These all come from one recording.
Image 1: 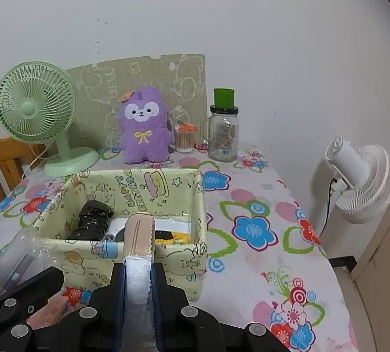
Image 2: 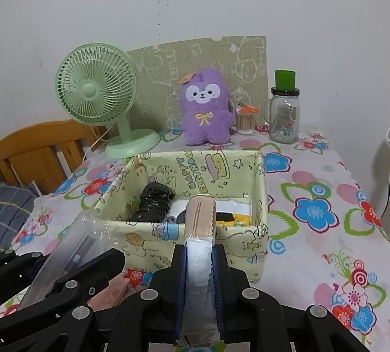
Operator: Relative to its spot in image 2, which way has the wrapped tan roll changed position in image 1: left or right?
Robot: Left.
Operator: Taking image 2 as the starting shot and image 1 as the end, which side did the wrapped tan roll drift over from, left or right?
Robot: Right.
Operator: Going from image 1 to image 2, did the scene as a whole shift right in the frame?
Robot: Yes.
